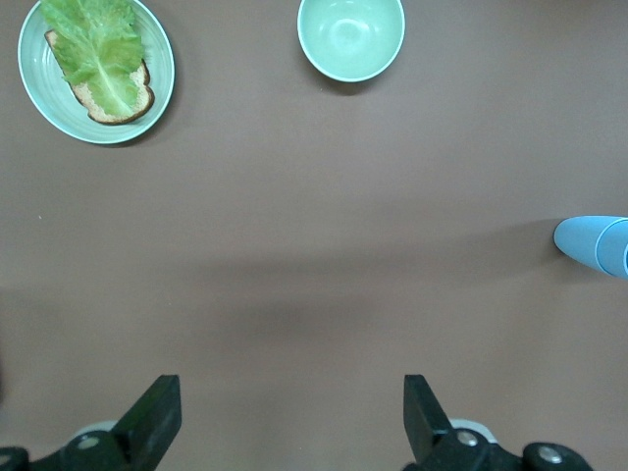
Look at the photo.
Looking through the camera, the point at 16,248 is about 22.1 inches away.
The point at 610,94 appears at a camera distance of 21.6 inches.
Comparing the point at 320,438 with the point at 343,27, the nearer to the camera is the point at 343,27.
